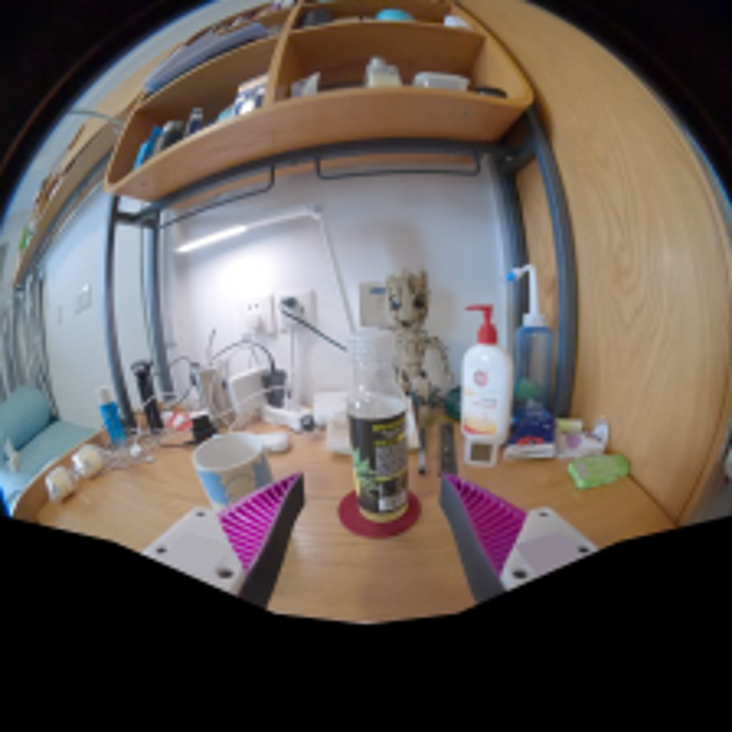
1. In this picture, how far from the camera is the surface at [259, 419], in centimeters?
54.7 cm
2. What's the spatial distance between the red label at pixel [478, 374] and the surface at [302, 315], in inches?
15.2 in
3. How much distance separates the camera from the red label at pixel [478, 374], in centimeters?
36.3 cm
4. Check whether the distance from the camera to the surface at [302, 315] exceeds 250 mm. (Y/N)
Y
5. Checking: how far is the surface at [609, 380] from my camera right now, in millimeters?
289 mm
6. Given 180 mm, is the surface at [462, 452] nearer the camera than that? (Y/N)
N
